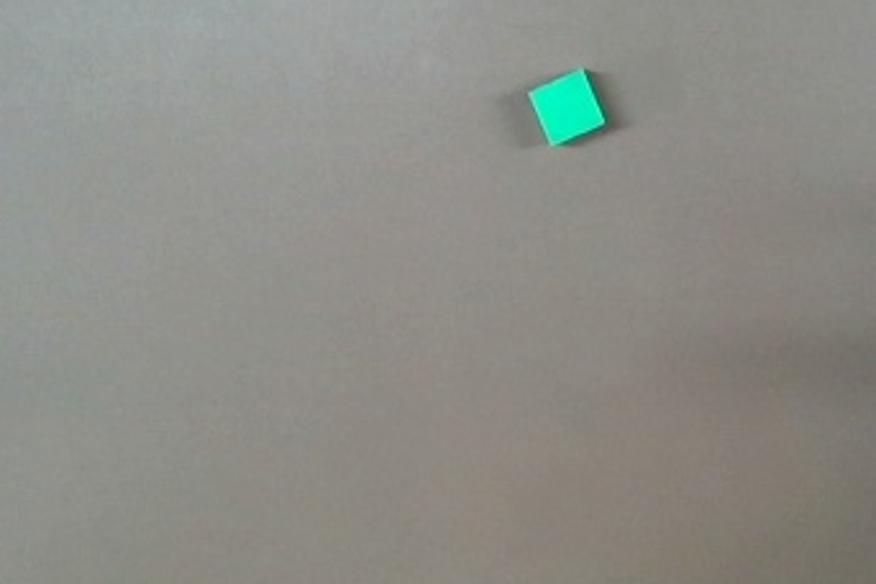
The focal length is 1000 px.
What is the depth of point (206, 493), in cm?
68.3
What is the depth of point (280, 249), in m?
0.644
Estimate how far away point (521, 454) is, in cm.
66.4
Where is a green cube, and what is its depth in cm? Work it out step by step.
Position in the image: (567, 106)
Edges: (539, 122), (594, 95)
Size in pixels = √((594 - 539)² + (122 - 95)²) = 61 px
True size ≈ 3.6 cm
Distance from the camera = focal length · true size / size in pixels = 1000 · 3.6 / 61 = 59.0 cm
